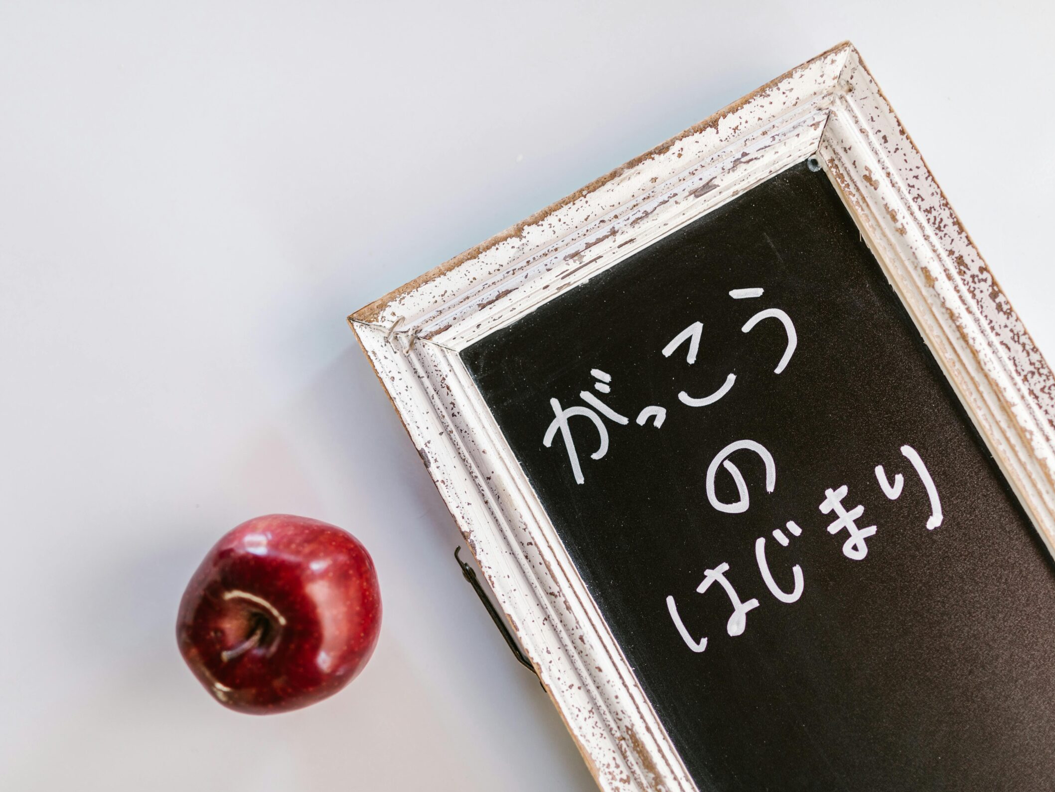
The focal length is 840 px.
* **viewer distance to the red apple:** 298 mm
* **depth at the spot at pixel <555, 9>:** 335 mm
* **the spot at pixel <921, 647> / the red apple seen at <279, 614> distance:** 237 mm
